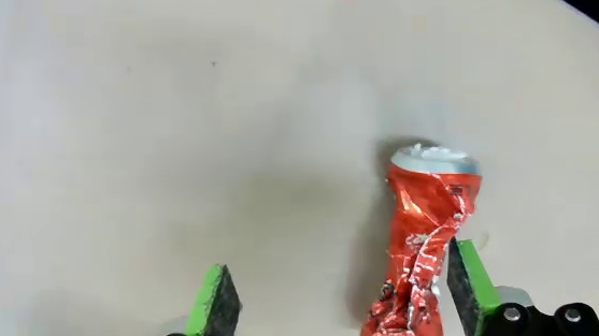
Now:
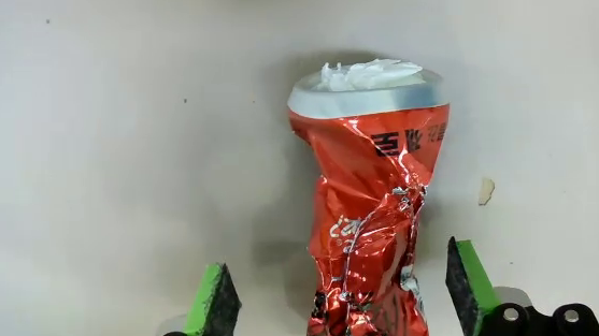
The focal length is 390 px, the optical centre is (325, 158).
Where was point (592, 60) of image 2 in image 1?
[555, 164]
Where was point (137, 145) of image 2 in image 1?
[267, 171]
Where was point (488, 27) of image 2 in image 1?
[496, 137]
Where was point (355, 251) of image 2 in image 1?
[421, 253]
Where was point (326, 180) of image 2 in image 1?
[404, 211]
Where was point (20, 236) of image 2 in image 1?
[129, 222]
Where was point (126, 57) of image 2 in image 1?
[274, 110]
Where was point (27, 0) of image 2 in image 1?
[196, 41]
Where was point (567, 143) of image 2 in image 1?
[533, 216]
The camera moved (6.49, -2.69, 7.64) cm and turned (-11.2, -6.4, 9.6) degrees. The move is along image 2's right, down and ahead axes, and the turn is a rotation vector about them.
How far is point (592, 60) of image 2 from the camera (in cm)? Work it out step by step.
In image 1: (555, 164)
Lens distortion: too large to triangulate
Depth by eye ~ 14.7 cm
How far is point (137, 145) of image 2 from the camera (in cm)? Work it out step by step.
In image 1: (267, 171)
Lens distortion: too large to triangulate
Depth by eye ~ 14.4 cm
